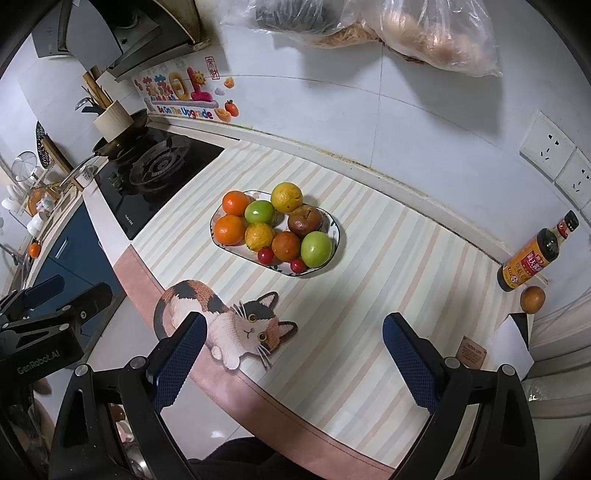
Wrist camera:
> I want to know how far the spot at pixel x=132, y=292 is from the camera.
18 inches, roughly.
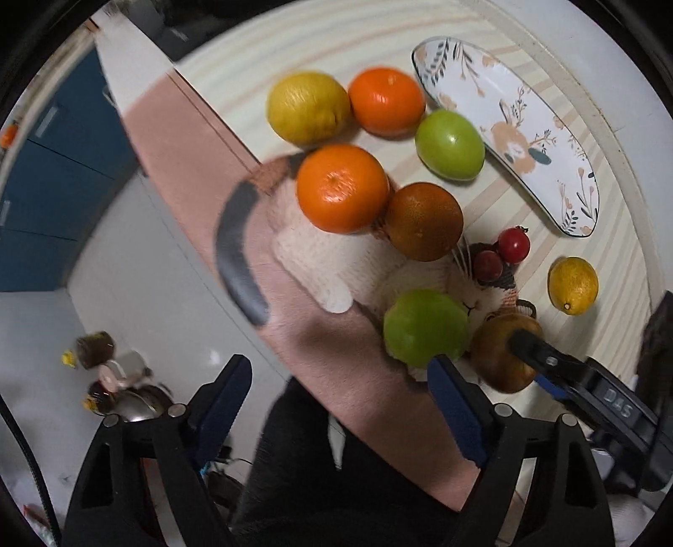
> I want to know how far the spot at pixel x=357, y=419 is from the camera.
8 inches, roughly.
